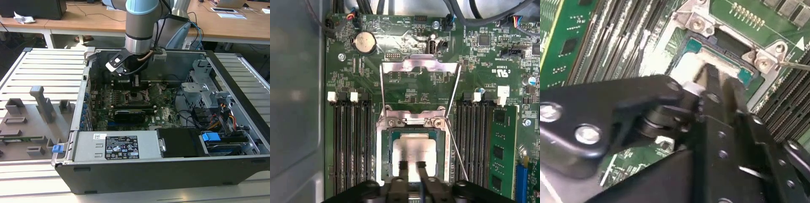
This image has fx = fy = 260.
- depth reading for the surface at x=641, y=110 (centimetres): 10
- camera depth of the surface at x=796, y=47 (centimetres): 15
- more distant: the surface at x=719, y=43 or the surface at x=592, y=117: surface at x=719, y=43
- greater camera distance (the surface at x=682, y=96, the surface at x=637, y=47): surface at x=637, y=47
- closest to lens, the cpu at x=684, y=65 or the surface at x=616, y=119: surface at x=616, y=119
